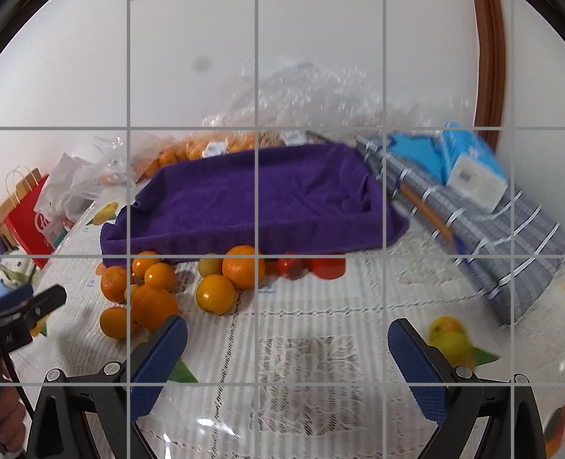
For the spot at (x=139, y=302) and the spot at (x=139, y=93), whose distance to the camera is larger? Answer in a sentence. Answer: The spot at (x=139, y=93) is further.
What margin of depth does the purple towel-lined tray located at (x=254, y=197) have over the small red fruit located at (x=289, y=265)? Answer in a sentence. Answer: The gap is 10.9 cm.
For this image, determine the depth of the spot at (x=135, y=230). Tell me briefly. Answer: Estimated at 28.6 cm.
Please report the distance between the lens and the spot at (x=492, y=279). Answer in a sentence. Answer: It's roughly 15.2 cm from the lens.
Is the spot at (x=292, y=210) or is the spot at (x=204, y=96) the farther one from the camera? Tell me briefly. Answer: The spot at (x=204, y=96), I'd say.
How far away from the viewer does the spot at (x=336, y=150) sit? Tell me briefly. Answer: About 36.4 cm from the camera.
